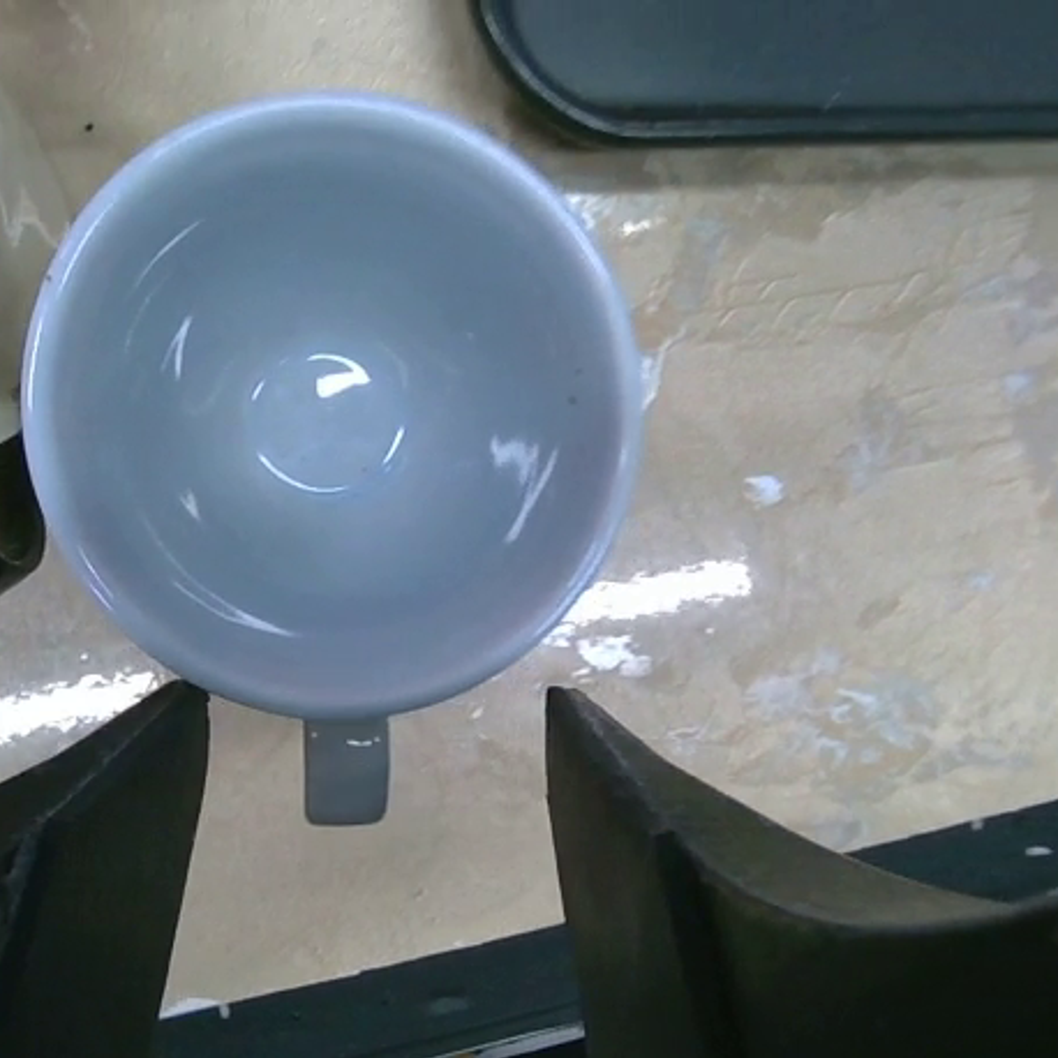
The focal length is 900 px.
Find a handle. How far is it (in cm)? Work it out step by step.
Pixel: (345, 749)
Endpoints: (305, 774), (388, 772)
Size in pixels = sqrt((388 - 305)**2 + (774 - 772)**2) = 83 px
Real size ~ 1.4 cm
Depth = focal length * real size / size in pixels = 900 * 1.4 / 83 = 15.2 cm
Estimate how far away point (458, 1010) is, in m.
0.24
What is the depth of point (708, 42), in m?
0.22
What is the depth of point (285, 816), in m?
0.23
